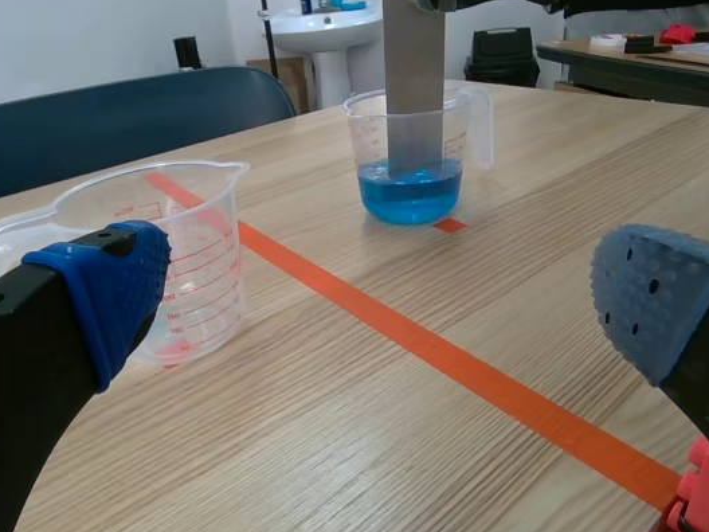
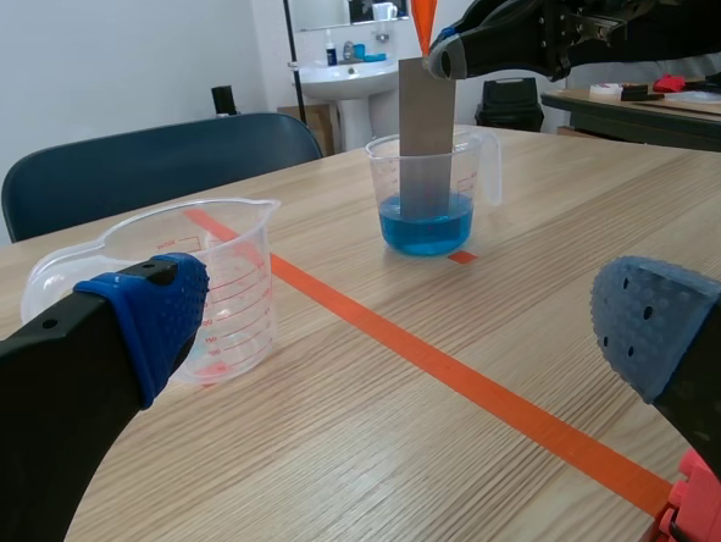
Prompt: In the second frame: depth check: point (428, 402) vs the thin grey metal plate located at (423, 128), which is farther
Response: The thin grey metal plate located at (423, 128) lies farther out.

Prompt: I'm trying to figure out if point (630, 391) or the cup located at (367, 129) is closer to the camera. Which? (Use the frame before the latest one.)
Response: Going with point (630, 391).

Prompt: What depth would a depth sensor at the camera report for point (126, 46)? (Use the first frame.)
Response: The camera is 209.2 cm from point (126, 46).

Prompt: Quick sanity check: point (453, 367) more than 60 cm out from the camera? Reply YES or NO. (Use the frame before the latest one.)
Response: NO

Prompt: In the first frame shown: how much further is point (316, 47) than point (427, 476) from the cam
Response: Point (316, 47) sits 207.6 cm further back.

